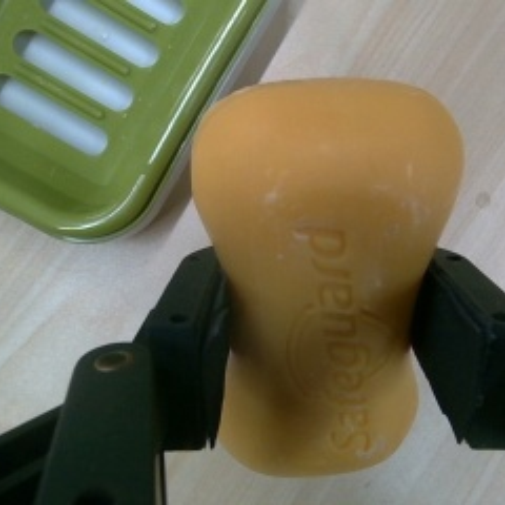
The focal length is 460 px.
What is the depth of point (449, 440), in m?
0.183
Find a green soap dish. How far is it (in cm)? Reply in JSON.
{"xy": [41, 97], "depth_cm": 15.4}
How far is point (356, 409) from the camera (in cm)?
8.9
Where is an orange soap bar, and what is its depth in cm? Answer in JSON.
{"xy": [329, 154], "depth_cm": 7.0}
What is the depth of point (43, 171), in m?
0.150
